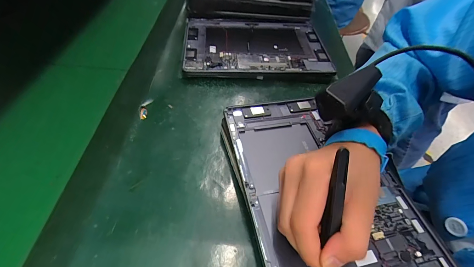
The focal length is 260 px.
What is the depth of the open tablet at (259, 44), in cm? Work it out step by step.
Edges: (183, 61), (334, 66)
Physical size: about 28.0 cm
Apparent size = sqrt((334 - 183)^2 + (66 - 61)^2) = 151 px
Depth = focal length * physical size / apparent size = 260 * 28.0 / 151 = 48.2 cm
